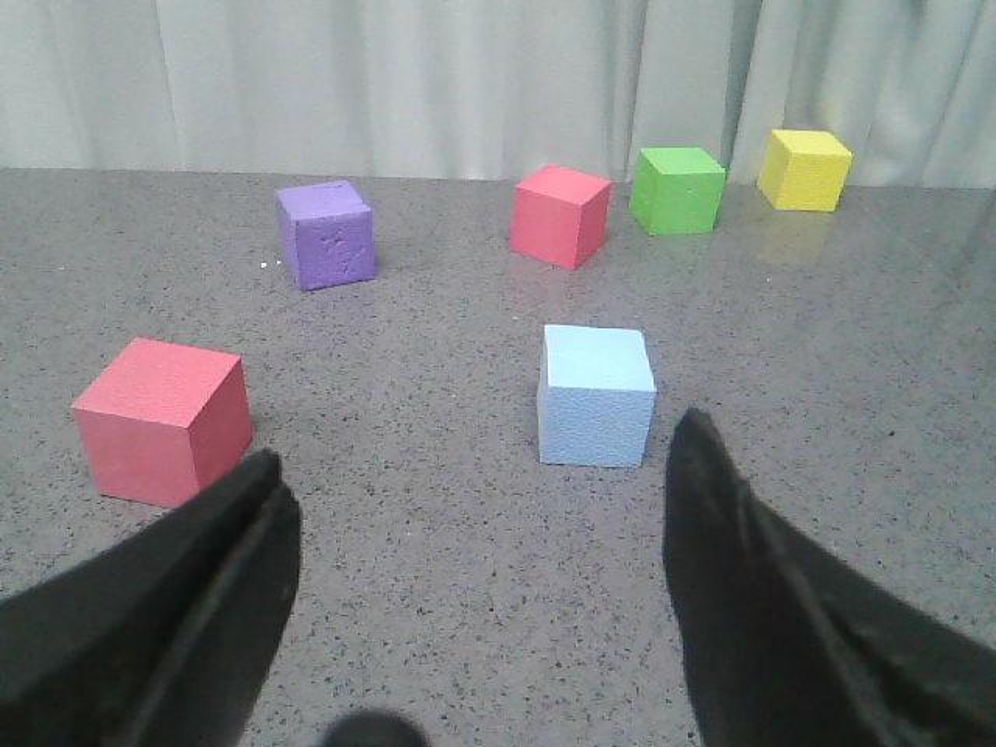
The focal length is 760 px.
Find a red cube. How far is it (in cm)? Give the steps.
Pixel: (164, 420)
Edge pixels: (74, 408), (249, 438)
Apparent size = √((249 − 74)² + (438 − 408)²) = 178 px
Actual size ≈ 9.2 cm
Distance = focal length × actual size / apparent size = 760 × 9.2 / 178 = 39.3 cm
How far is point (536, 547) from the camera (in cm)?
39.6
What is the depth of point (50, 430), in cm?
44.5
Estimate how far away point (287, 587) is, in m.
0.106
